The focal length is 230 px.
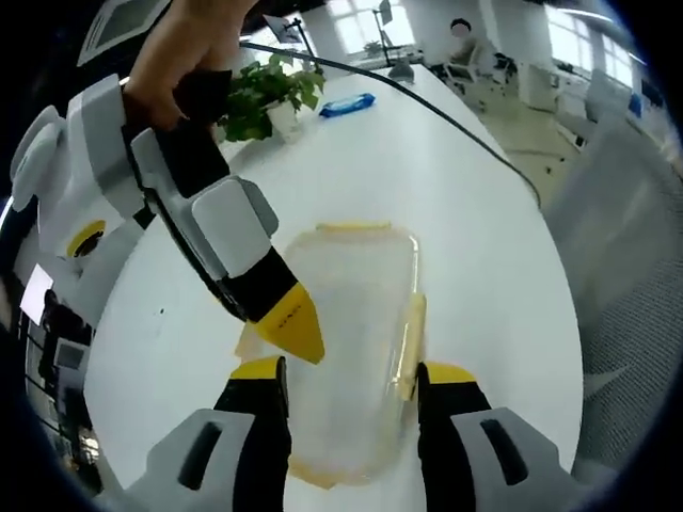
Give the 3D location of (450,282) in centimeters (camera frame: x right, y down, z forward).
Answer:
(9.6, 2.4, 19.6)

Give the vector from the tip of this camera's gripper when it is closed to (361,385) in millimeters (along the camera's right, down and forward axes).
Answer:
(13, 56, 40)

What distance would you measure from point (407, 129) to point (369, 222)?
0.929ft

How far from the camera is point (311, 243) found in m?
0.282

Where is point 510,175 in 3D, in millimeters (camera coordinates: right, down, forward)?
(238, -118, 255)

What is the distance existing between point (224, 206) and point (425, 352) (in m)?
0.173

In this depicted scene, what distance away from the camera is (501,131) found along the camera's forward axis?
1.658 meters

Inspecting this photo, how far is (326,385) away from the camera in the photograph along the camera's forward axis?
172 millimetres

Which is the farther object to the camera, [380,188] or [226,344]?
[380,188]

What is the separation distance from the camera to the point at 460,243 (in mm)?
217

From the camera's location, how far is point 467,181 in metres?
0.269

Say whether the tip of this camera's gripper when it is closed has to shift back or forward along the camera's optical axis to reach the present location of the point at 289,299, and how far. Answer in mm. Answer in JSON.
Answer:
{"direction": "back", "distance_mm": 35}

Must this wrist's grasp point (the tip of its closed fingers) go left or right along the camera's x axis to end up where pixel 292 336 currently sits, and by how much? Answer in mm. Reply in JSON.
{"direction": "left", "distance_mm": 22}

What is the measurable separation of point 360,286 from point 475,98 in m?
3.418

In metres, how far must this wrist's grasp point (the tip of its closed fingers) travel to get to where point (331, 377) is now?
0.075

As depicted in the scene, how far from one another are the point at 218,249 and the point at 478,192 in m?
0.294

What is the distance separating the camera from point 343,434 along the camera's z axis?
14.0 cm

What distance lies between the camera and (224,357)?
214mm

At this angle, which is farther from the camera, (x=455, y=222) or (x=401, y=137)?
(x=401, y=137)

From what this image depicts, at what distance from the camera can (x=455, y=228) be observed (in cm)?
23.1

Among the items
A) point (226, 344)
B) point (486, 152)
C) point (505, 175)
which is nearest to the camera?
point (226, 344)

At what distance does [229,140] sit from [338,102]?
1.212 ft

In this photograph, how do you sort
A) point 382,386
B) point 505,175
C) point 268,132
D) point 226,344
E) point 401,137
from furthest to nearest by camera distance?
point 268,132 → point 401,137 → point 505,175 → point 226,344 → point 382,386

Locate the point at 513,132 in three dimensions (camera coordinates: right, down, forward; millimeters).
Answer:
(1699, -1266, 1600)

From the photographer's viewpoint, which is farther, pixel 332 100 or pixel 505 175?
pixel 332 100

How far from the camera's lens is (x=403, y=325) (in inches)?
7.34

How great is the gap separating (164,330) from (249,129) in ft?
1.783
